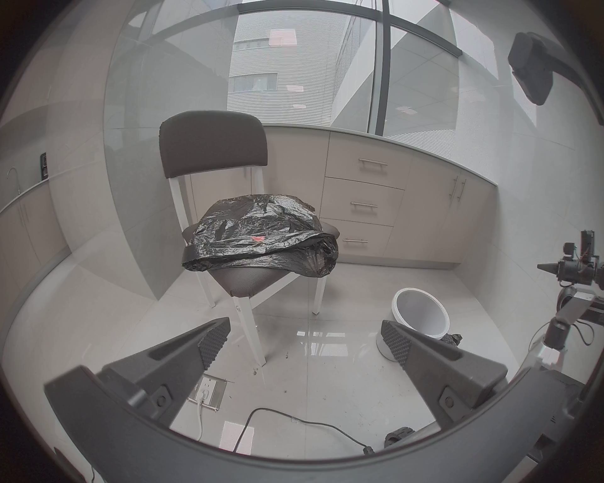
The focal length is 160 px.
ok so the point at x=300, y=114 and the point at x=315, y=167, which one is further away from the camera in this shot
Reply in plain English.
The point at x=300, y=114 is deeper.
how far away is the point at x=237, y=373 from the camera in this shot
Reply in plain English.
The depth is 46.1 cm.
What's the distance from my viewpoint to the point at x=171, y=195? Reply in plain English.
It's 74.2 cm away.
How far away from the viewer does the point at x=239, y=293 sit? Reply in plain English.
Roughly 27.1 cm.
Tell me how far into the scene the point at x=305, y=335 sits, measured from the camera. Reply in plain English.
I'd estimate 63.2 cm.
